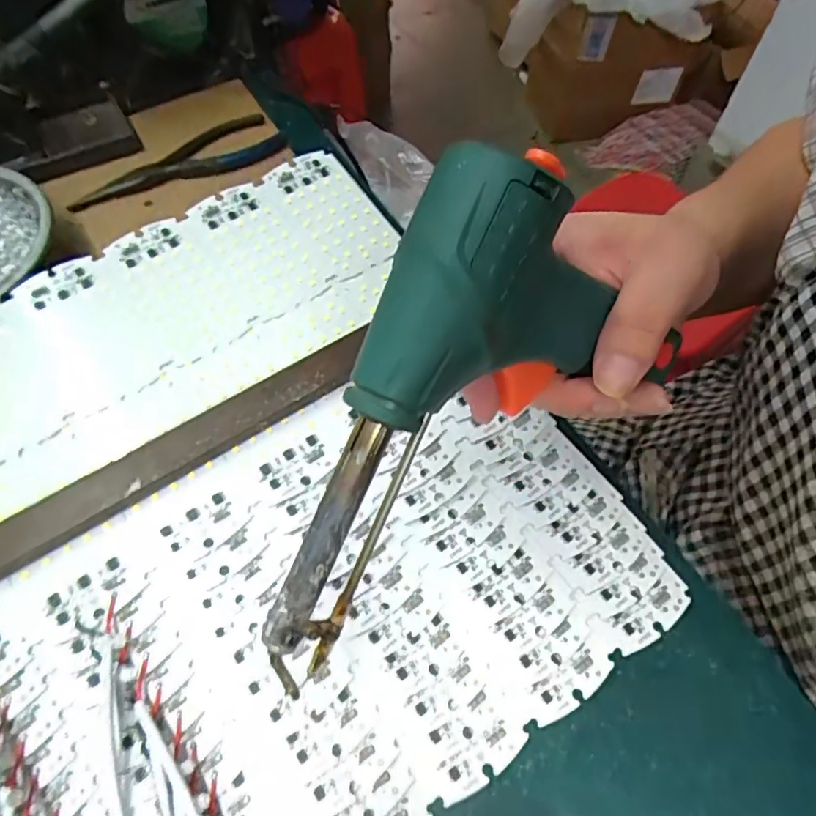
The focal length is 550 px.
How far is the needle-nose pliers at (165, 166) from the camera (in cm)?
39.9
